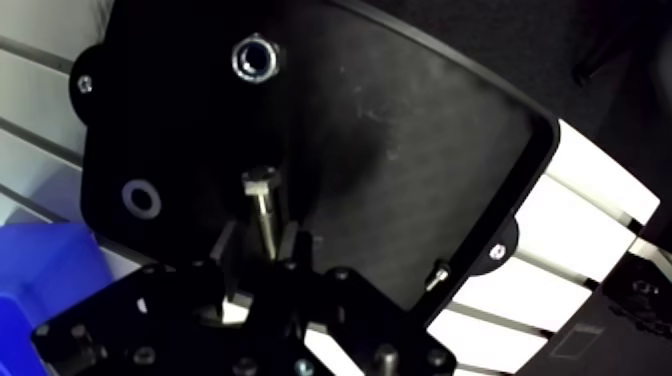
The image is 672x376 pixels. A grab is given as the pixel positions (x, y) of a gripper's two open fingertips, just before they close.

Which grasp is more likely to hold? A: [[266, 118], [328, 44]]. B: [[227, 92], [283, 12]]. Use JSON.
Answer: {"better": "B", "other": "misses"}

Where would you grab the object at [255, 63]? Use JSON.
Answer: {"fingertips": [[230, 18], [289, 95]]}

